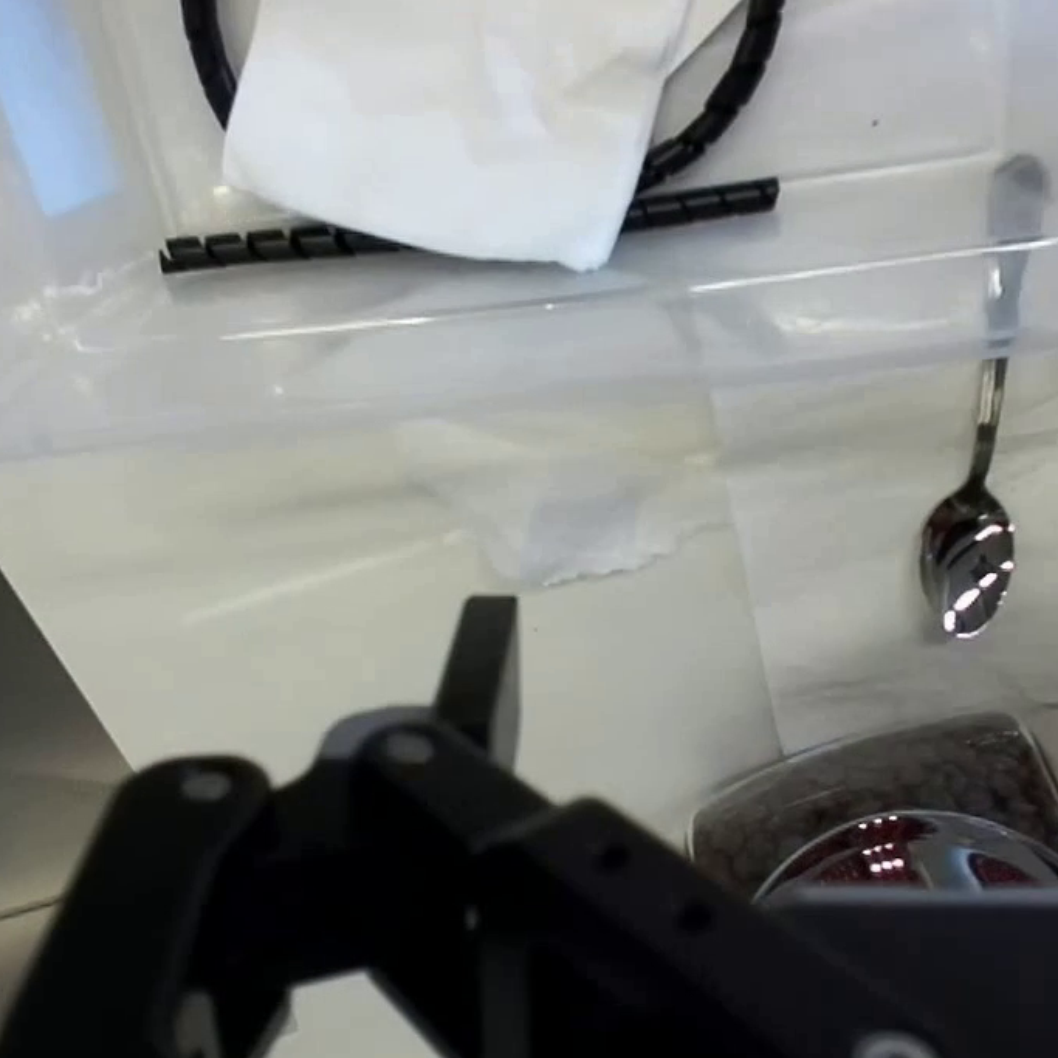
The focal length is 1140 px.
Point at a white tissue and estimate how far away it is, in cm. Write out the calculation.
Position in the image: (474, 110)
Endpoints: (245, 69), (653, 119)
Apparent span = √((653 - 245)² + (119 - 69)²) = 411 px
True span ≈ 12.4 cm
Distance from the camera = focal length × true span / apparent span = 1140 × 12.4 / 411 = 34.4 cm
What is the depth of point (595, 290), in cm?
38.5
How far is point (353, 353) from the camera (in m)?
0.396
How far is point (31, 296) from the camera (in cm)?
37.8
